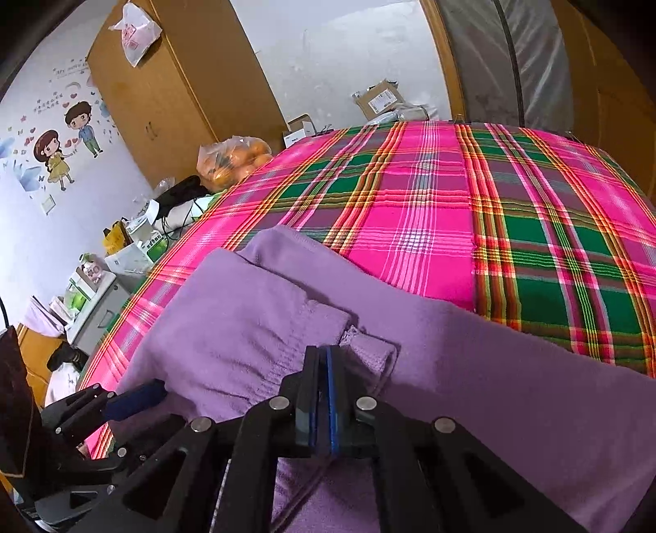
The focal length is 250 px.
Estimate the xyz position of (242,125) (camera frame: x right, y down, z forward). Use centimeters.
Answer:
(-41.4, -80.7, 101.2)

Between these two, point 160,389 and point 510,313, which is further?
point 160,389

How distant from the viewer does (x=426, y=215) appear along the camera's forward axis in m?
0.205

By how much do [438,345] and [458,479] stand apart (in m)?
0.074

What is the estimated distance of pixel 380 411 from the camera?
0.238ft

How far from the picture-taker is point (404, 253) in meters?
0.181

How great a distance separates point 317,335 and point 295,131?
1.469 m

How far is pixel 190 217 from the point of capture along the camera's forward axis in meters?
0.767

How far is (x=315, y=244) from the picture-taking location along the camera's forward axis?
19.2 centimetres

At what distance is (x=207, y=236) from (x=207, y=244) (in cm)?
2.5

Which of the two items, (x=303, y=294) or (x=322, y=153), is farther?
(x=322, y=153)

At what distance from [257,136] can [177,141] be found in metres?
0.426

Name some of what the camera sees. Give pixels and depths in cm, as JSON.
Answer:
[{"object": "plaid cover", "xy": [430, 213], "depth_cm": 20.5}]

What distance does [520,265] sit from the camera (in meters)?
0.138

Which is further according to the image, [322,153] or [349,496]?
[322,153]

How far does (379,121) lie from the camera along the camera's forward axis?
929 millimetres

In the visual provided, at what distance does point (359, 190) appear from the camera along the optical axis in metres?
0.270

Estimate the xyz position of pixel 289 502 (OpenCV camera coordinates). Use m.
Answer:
(-0.016, 0.096, 0.081)
